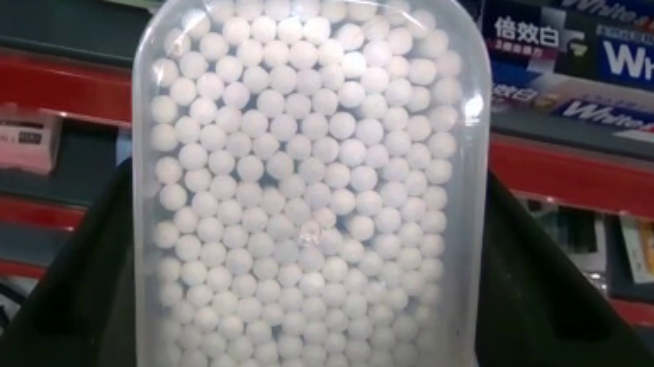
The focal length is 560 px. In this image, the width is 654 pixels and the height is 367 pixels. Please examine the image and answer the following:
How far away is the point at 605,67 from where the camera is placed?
336mm

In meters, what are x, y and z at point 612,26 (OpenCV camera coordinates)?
(0.158, -0.089, 0.344)

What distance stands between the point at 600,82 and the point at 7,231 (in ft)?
3.67

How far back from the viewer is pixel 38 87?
0.33 m

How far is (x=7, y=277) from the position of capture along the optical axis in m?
1.16

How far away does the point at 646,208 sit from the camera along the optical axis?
41.8 cm

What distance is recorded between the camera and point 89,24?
0.33 metres

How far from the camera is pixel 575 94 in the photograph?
0.35 metres

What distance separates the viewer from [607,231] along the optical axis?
836mm

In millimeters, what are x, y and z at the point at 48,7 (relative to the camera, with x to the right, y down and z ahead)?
(-171, -108, 325)

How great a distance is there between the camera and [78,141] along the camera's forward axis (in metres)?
0.71

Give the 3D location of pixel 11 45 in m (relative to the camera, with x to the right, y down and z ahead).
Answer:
(-0.189, -0.083, 0.313)

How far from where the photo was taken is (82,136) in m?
0.71

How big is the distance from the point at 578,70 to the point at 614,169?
0.09m
